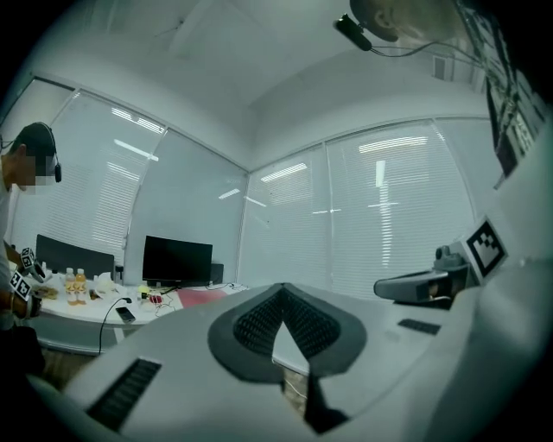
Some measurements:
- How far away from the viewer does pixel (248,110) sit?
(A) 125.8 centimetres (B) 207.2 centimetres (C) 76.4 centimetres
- B
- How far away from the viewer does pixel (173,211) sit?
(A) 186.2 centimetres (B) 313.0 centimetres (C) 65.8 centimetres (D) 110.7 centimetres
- D
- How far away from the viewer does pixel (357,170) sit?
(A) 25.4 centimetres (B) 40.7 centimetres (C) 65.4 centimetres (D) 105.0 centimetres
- D
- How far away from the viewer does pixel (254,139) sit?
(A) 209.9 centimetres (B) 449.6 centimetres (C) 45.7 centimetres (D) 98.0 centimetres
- A
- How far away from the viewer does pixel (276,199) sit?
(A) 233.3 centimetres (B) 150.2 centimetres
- B
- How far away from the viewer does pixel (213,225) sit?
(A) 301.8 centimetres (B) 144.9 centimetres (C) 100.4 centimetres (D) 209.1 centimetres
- B
